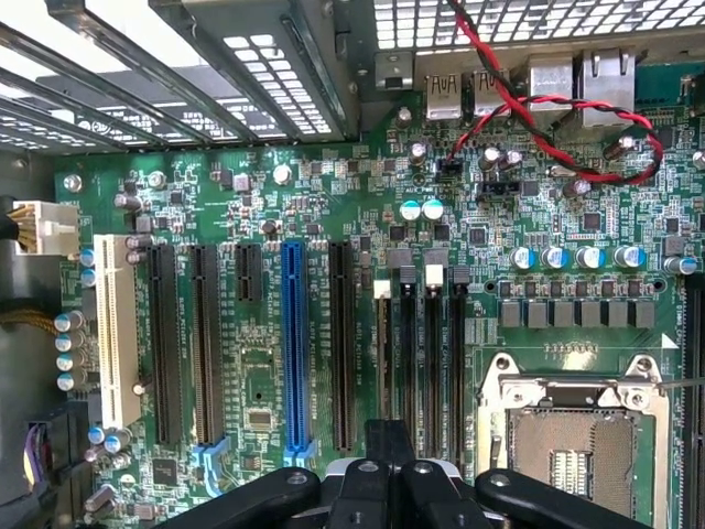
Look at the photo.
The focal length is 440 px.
### Find the open processor socket. Give the pixel, then the depth in centimetres.
(572,435), 18.1 centimetres

### Kindly provide the distance between the surface at (613,144) and the surface at (280,386). I need it in centimetres.
17.1 centimetres.

